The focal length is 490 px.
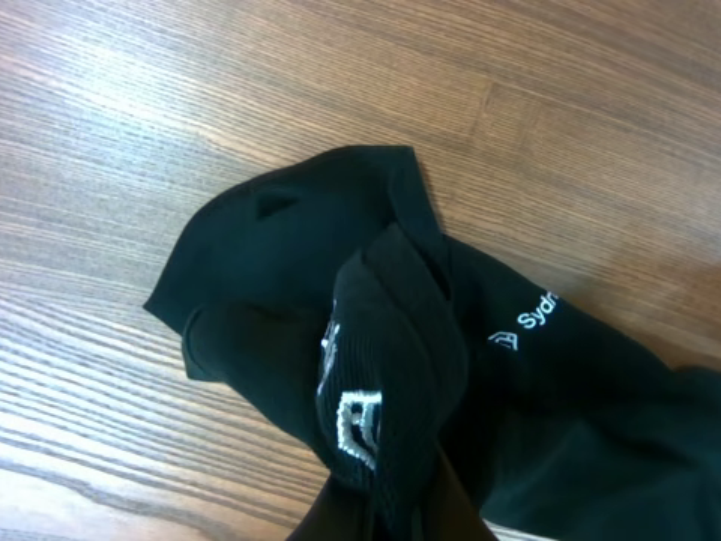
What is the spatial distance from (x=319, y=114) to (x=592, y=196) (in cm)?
19.4

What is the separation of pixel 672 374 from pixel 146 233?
0.38m

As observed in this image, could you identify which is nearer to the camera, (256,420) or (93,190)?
(93,190)

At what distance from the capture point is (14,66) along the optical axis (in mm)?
294

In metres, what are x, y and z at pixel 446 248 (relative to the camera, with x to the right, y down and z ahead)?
(0.058, -0.015, 0.324)

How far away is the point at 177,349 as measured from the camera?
0.32m

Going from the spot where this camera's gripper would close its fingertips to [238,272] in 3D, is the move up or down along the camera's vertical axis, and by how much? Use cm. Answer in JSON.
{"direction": "up", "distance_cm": 3.3}

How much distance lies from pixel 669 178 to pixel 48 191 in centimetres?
40.7

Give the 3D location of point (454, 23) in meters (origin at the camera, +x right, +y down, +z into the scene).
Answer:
(0.060, -0.158, 0.306)

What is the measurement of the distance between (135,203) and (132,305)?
6.4 cm

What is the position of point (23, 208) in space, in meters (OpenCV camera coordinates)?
(-0.200, -0.037, 0.305)

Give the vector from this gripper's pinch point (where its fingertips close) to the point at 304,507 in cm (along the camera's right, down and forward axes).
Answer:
(-4.6, 13.2, 24.9)

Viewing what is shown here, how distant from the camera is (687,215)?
13.15 inches

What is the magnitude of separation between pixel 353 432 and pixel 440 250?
250mm

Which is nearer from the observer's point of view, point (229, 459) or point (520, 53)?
point (520, 53)

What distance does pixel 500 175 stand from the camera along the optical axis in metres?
0.32

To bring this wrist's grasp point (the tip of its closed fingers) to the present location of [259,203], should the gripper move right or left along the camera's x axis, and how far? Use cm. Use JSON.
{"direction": "left", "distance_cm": 6.9}

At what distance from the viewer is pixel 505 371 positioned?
1.108 ft

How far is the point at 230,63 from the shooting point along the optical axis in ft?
0.99

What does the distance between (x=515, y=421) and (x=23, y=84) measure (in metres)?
0.37

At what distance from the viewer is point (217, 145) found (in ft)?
1.01

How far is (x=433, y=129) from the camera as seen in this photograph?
1.031 feet

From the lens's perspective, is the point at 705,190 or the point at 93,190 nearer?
the point at 93,190

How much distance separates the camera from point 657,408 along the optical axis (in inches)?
13.37

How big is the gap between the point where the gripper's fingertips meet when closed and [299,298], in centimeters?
23.8
